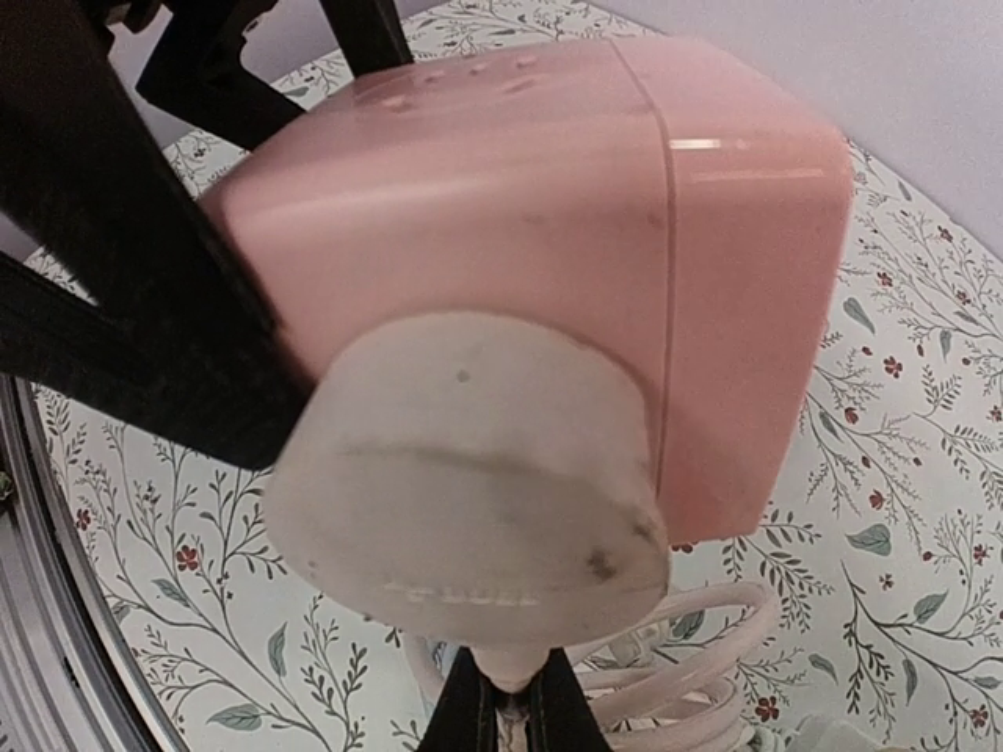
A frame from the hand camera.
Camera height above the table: 10.6in
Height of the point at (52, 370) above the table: 9.0in
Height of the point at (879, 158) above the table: 0.0in
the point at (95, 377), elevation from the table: 9.0in
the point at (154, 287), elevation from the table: 9.4in
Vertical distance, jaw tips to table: 6.4in
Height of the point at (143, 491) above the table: 0.0in
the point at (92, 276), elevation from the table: 9.5in
